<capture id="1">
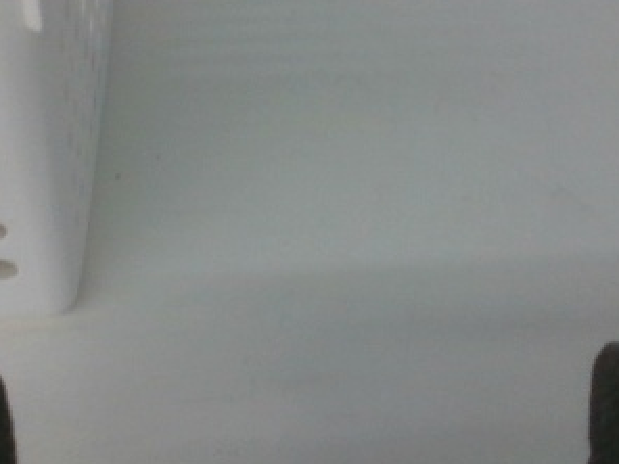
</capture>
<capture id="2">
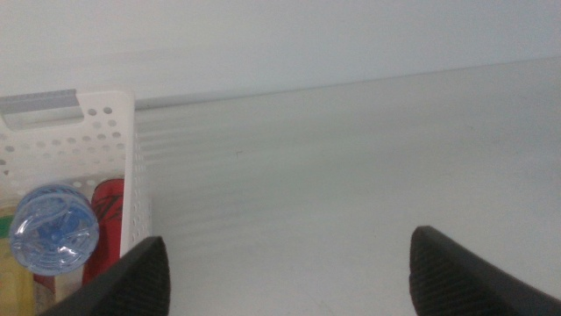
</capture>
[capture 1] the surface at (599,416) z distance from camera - 118 mm
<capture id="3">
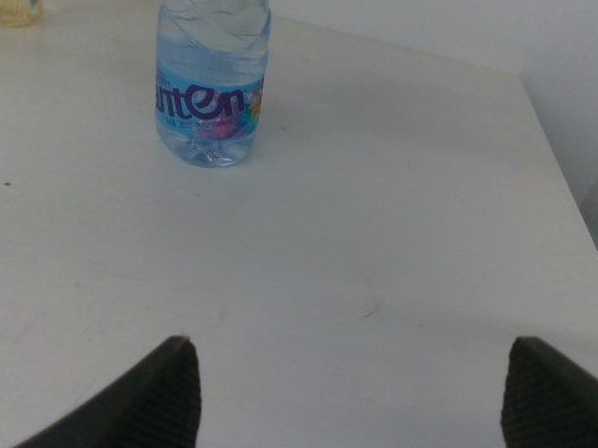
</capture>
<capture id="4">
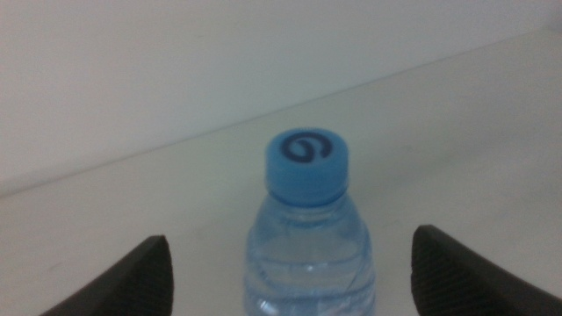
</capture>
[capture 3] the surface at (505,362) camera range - 298 mm
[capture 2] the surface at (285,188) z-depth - 495 mm
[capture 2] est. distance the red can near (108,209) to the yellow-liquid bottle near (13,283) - 96 mm
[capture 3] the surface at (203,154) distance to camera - 367 mm
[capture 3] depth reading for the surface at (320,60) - 525 mm
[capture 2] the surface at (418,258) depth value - 113 mm
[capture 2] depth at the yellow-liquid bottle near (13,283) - 323 mm
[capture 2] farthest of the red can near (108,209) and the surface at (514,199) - the surface at (514,199)
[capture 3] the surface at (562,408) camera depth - 90 mm
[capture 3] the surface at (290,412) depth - 253 mm
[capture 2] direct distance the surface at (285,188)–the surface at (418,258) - 384 mm
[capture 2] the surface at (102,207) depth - 389 mm
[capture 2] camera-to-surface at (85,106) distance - 386 mm
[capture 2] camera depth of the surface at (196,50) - 548 mm
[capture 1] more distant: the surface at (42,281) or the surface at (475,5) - the surface at (475,5)
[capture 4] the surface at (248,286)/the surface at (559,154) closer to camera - the surface at (248,286)
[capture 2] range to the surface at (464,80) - 658 mm
